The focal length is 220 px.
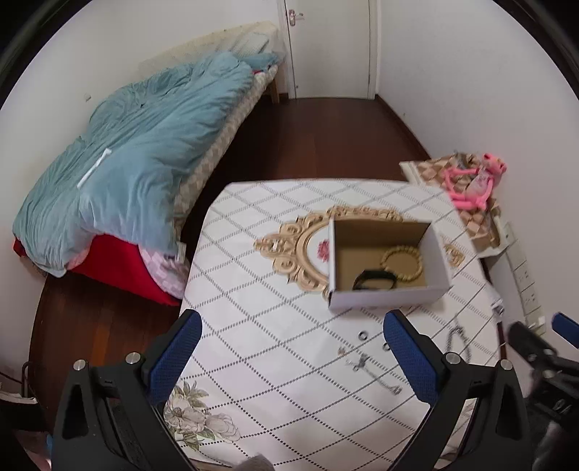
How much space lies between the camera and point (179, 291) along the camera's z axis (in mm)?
537

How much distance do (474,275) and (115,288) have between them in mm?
1419

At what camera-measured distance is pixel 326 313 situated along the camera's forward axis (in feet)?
1.075

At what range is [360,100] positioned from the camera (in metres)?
1.966

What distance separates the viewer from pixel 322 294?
0.347 metres

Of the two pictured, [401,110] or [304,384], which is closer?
[304,384]

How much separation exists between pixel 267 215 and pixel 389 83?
6.687ft

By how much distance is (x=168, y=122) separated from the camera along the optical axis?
54.1cm

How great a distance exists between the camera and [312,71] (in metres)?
1.763

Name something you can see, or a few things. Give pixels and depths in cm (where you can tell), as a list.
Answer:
- blue duvet [127,156]: 38.7 cm
- patterned table [275,326]: 32.3 cm
- open cardboard box [387,290]
- beaded bracelet [402,263]

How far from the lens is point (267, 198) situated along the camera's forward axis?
0.484 metres

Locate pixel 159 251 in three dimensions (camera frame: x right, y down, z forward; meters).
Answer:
(-0.294, 0.013, 0.437)

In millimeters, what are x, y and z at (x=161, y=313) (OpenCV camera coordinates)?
(-564, 293, 821)

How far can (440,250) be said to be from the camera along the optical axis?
28.9 cm

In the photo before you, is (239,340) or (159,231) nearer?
(239,340)

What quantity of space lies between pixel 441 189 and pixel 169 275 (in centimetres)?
72.2

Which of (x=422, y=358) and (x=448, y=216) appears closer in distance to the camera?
(x=422, y=358)

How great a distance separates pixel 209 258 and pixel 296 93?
7.645 feet
